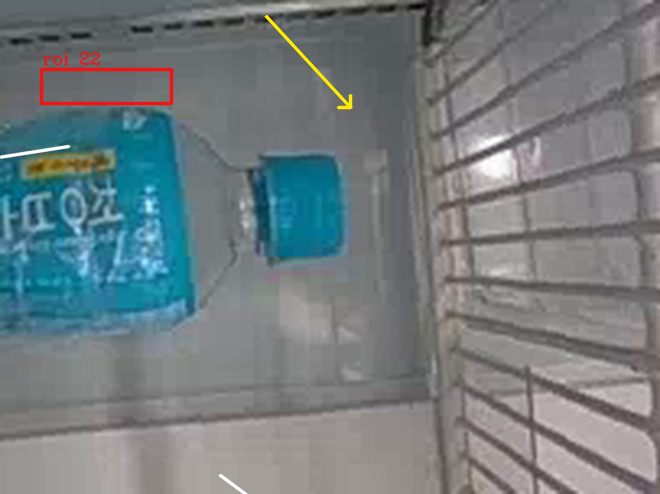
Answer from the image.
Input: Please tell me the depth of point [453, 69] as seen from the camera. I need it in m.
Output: 0.328
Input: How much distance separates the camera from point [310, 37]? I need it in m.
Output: 0.346
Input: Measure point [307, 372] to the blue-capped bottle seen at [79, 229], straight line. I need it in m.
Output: 0.209
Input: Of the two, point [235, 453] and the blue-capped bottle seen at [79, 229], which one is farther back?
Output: point [235, 453]
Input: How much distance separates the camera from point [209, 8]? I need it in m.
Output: 0.316
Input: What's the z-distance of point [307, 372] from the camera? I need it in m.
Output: 0.360
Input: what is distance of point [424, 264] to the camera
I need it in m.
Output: 0.360
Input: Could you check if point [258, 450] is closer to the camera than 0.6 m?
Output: yes
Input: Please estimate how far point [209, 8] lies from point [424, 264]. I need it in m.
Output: 0.159
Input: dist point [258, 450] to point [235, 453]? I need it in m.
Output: 0.011
